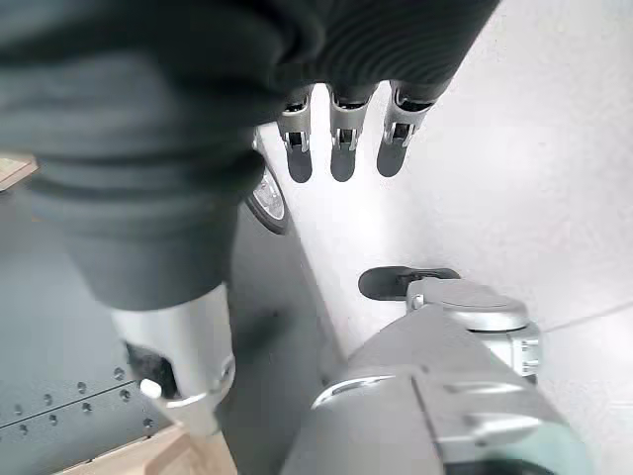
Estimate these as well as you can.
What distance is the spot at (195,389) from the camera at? The spot at (195,389) appears at a camera distance of 7.9 cm.
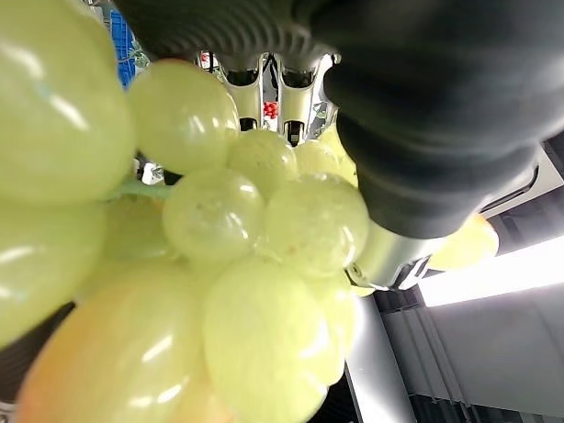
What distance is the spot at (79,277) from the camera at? The spot at (79,277) appears at a camera distance of 6.8 cm.
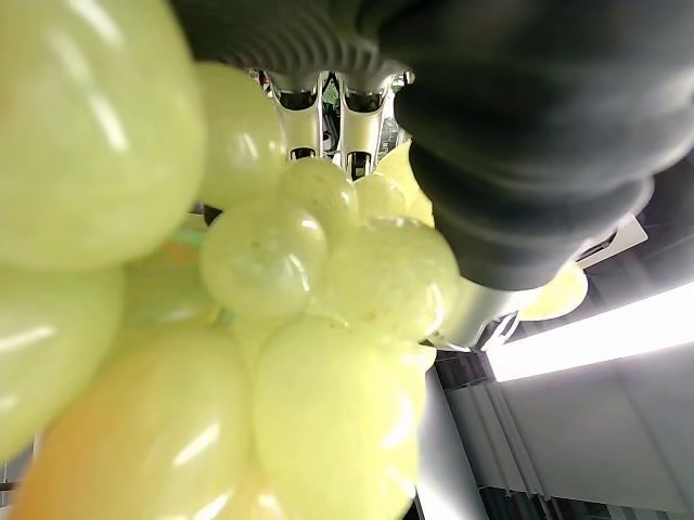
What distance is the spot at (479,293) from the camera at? The spot at (479,293) appears at a camera distance of 8.3 cm.
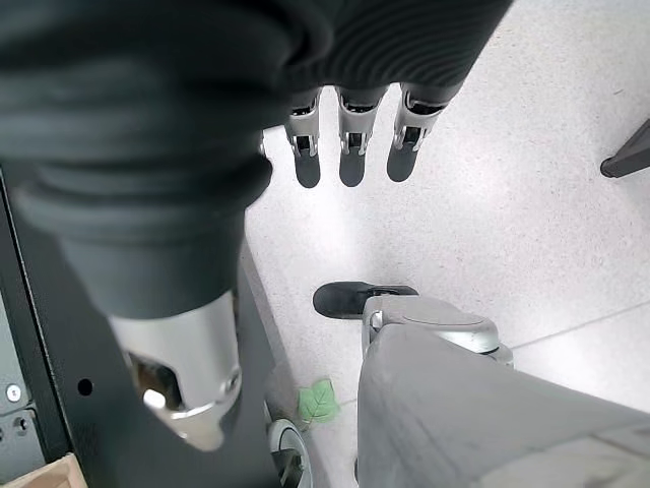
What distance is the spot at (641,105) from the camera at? The spot at (641,105) appears at a camera distance of 51.5 cm.
